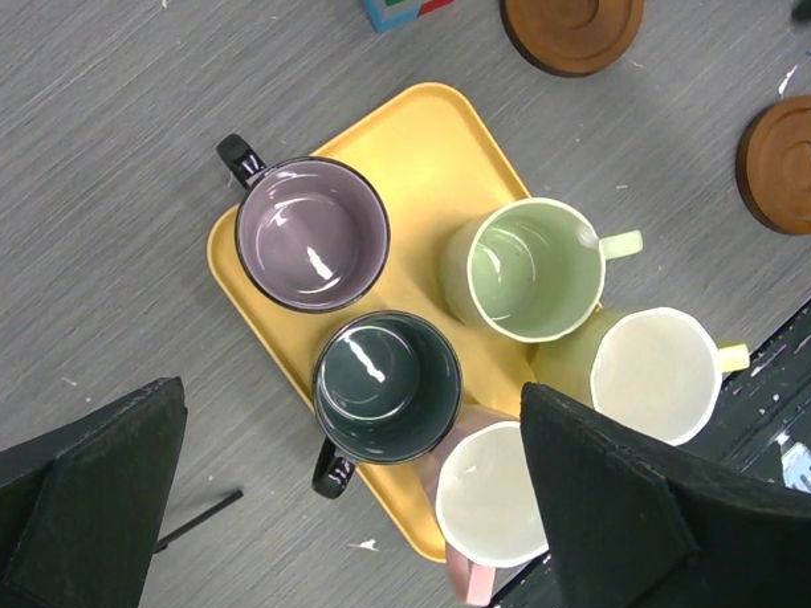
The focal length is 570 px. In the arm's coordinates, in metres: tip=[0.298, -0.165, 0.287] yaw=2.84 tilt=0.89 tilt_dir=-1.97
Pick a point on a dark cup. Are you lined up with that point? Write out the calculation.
Dark cup: at (386, 391)
Spot straight below the gripper: (317, 355)
Gap right in the image ≈ 0.053 m
Gap up in the image ≈ -0.030 m
Image right, in the arm's axes = (cos(yaw), sin(yaw)) = (cos(2.84), sin(2.84)) = (-0.955, 0.297)
Image up, in the arm's axes = (-sin(yaw), cos(yaw)) = (-0.297, -0.955)
Move = gap right × image right + gap up × image up = 0.053 × (-0.955, 0.297) + (-0.030) × (-0.297, -0.955) = (-0.042, 0.044) m
Goal = tip + move = (0.298, -0.165) + (-0.042, 0.044) = (0.256, -0.121) m
Length of the move = √((-0.042)² + 0.044²) = 0.061 m
Lined up (within 0.02 m)? 0.061 ≥ 0.02, so no
